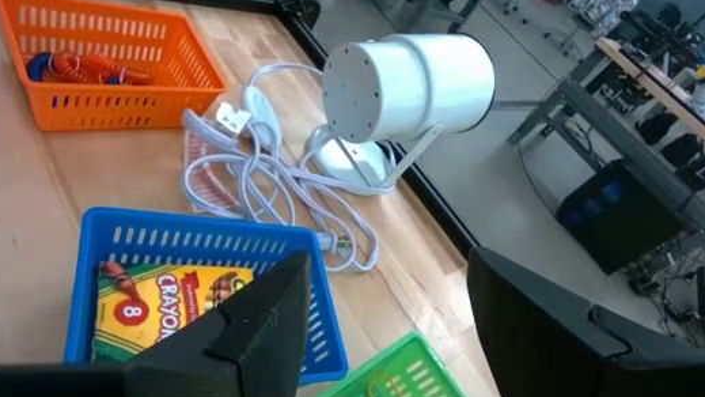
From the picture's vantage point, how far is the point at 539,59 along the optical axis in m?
4.403

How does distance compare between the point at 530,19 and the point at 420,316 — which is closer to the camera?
the point at 420,316

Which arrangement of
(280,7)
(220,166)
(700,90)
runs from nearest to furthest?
(220,166)
(280,7)
(700,90)

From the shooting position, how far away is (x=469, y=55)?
0.433 m

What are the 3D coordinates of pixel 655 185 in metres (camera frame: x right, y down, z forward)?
(1.540, -0.066, 2.215)

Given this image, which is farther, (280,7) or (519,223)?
(519,223)

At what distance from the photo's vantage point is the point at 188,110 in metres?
0.351

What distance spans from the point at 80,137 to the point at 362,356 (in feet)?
0.936

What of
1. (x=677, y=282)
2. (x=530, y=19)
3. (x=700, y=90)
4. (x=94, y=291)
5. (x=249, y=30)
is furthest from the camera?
(x=530, y=19)

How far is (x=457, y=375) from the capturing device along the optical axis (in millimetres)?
391

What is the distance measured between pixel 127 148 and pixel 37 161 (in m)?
0.065

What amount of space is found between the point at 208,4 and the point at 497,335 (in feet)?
1.970

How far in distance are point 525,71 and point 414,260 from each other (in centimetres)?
418.1

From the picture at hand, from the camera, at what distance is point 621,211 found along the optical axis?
2.338 m

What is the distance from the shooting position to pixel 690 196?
2149 mm

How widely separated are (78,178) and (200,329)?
0.323m

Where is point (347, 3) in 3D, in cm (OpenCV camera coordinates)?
(-3.6, -133.3, 302.8)

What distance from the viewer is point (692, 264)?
3.031m

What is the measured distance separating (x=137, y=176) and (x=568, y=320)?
35.8 centimetres

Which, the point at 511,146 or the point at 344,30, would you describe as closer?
the point at 344,30

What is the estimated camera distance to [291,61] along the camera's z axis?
1.942 feet

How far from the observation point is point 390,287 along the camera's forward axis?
421mm

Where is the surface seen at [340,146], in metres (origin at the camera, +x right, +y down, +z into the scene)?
(-0.014, -0.059, 0.500)
